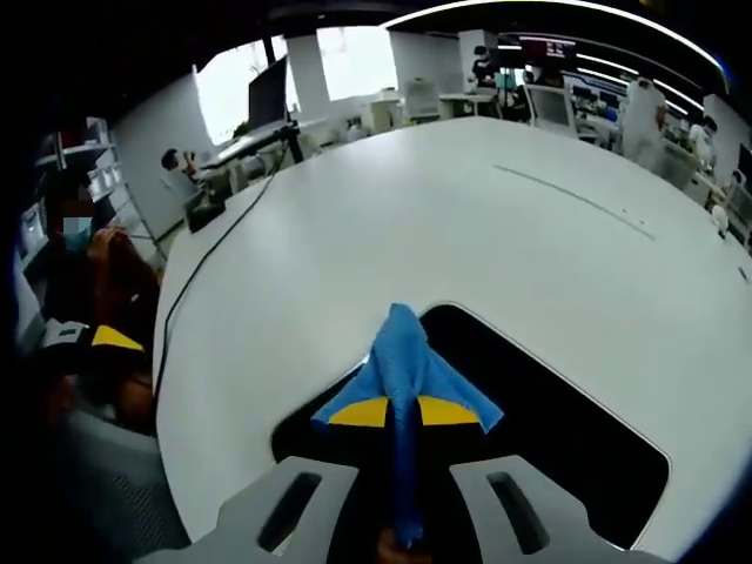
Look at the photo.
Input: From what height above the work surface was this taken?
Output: 5.6 in
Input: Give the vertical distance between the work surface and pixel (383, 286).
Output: 0.0 in
